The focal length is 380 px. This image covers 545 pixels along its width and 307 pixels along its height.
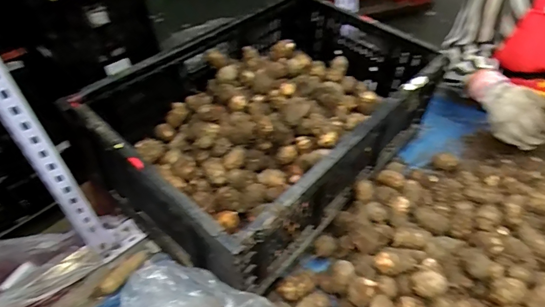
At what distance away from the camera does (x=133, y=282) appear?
562 mm

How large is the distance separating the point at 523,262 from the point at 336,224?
0.29 metres

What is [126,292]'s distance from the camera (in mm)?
568

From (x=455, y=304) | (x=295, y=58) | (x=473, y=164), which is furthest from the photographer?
(x=295, y=58)

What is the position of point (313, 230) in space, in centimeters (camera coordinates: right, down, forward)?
(7.3, 13.7, 66.7)

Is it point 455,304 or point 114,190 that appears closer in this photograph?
point 455,304

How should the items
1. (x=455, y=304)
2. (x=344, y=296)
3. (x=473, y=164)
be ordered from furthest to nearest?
(x=473, y=164), (x=344, y=296), (x=455, y=304)

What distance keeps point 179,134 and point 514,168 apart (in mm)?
672

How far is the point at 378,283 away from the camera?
542 mm

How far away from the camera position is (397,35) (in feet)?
2.55

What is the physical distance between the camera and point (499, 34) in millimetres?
816

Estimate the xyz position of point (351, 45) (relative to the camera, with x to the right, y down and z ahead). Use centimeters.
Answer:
(18.6, -25.2, 89.3)

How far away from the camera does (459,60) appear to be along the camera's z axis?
859 mm

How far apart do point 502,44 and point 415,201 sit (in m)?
0.43

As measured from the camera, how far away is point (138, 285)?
0.56 m

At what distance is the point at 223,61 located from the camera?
81.9 cm

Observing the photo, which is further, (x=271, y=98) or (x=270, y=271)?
(x=271, y=98)

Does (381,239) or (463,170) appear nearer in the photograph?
(381,239)

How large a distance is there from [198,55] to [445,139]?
59.6cm

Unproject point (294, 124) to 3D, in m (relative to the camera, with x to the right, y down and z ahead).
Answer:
(0.041, -0.054, 0.710)

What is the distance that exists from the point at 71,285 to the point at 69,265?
4.5 cm

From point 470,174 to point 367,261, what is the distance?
33.1 centimetres

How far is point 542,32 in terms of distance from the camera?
74.4 cm
